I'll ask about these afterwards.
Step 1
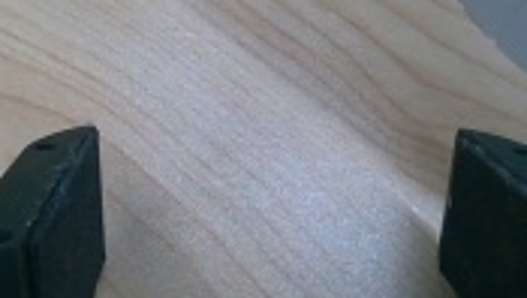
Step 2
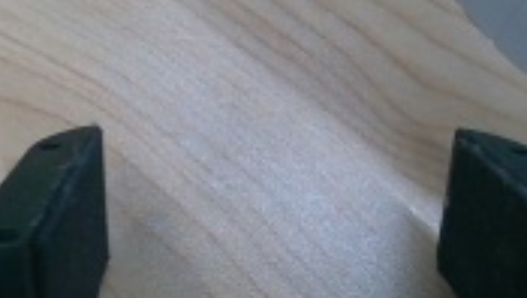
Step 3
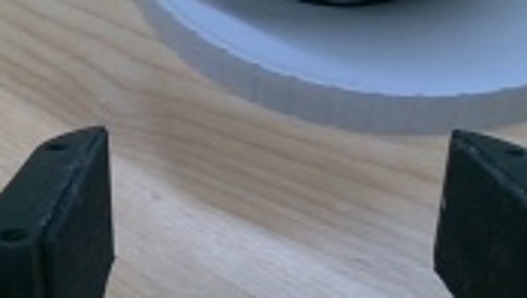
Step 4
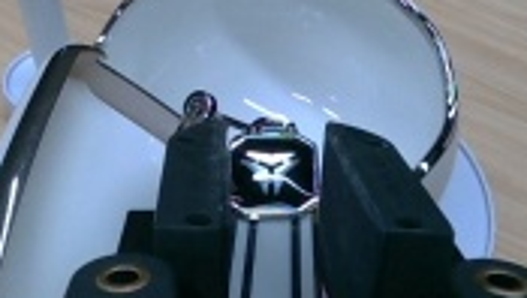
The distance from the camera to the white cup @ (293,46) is 10.7 inches.
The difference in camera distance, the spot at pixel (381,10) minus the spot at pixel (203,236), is 6.5 inches.
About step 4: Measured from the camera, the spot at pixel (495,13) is 16.3 inches away.
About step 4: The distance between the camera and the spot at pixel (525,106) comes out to 14.1 inches.
